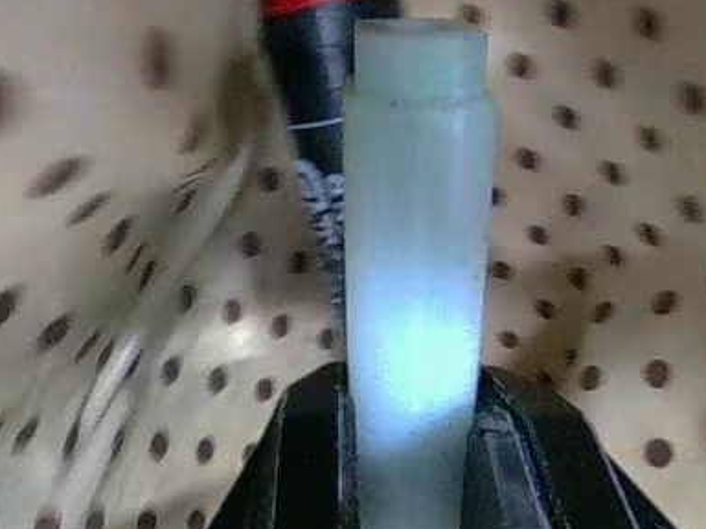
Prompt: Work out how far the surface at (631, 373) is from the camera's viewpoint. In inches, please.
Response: 4.8

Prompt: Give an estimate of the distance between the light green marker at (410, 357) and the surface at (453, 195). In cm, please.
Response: 1.8

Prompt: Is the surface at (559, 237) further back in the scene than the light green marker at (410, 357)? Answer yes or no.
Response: Yes

